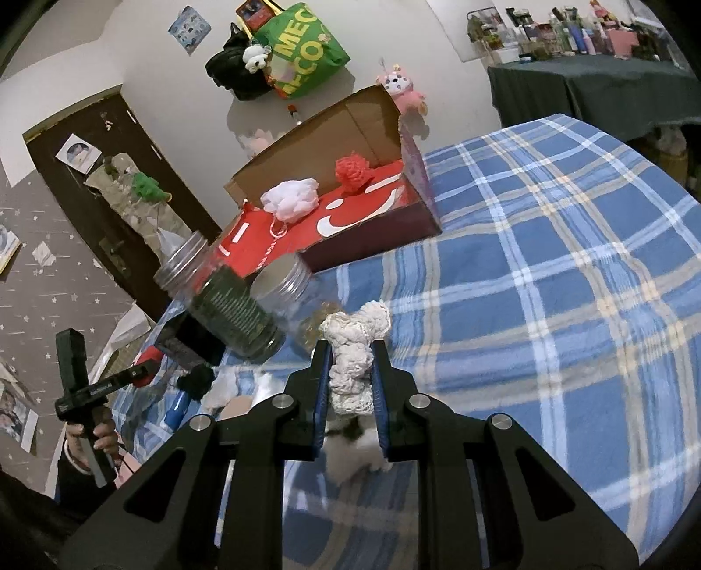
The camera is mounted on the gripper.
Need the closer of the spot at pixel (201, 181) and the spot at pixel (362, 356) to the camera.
the spot at pixel (362, 356)

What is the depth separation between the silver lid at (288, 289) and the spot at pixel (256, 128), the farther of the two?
approximately 41.4 in

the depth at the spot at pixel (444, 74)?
approximately 34.5 in

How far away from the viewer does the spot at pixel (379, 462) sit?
approximately 4.6 in

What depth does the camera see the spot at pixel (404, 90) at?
approximately 35.6 in

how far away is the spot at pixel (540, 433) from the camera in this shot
approximately 3.4 in

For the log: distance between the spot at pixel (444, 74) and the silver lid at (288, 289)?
approximately 48.9 in

